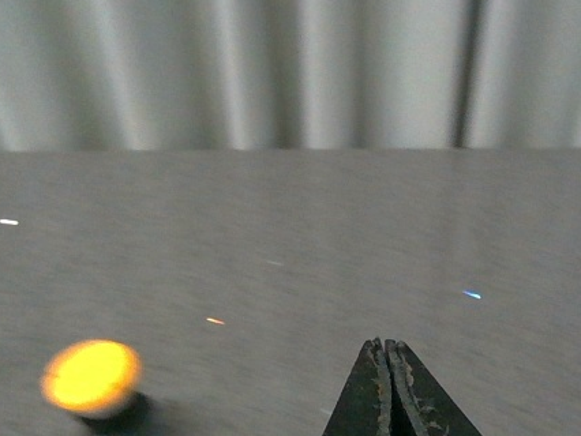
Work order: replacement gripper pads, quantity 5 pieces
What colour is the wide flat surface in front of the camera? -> The surface is grey.
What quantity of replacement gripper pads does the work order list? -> The work order lists 5 pieces.
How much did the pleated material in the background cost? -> I can't tell from the photo.
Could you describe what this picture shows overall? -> A plain, flat surface stretches back toward pale, hanging folds that look like a curtain. A blurry round object with a bright top sits at the lower left, and a dark pointed gripper reaches in from the bottom edge. A few tiny bright flecks are scattered over the surface.
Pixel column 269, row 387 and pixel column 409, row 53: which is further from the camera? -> pixel column 409, row 53
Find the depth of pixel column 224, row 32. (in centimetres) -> 54.8 centimetres
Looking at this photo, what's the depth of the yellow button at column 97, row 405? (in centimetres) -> 24.7 centimetres
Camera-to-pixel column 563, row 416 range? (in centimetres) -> 30.5 centimetres
